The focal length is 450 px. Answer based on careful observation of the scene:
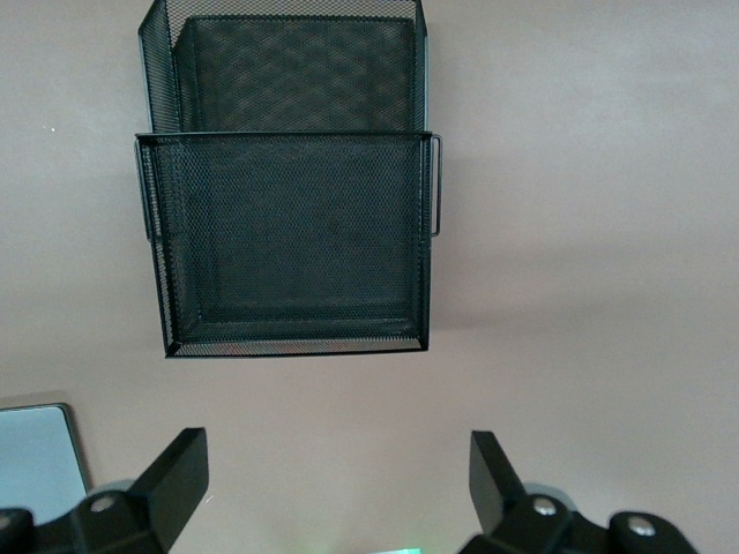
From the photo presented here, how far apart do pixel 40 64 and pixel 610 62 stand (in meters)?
0.637

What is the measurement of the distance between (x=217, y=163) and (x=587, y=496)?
2.222 ft

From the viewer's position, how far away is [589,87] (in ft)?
1.700

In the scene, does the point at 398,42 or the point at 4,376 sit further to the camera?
the point at 4,376

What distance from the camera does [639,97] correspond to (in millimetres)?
524

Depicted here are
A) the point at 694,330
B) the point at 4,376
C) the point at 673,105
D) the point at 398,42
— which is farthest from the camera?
the point at 694,330

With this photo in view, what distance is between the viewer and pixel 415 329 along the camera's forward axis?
46.1cm

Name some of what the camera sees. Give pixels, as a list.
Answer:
- black mesh basket (283, 136)

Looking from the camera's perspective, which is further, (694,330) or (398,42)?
(694,330)

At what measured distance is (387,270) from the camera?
0.535 m

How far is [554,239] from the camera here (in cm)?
55.9

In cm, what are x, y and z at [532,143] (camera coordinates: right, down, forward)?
(19.1, -16.1, 53.0)

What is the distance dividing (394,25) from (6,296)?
0.559 meters

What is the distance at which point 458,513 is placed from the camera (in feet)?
2.121

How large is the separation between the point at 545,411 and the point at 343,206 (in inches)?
15.61

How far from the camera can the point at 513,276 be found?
1.861 feet

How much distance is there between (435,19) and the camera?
493mm

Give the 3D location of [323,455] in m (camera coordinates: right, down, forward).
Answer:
(-0.067, 0.243, 0.613)
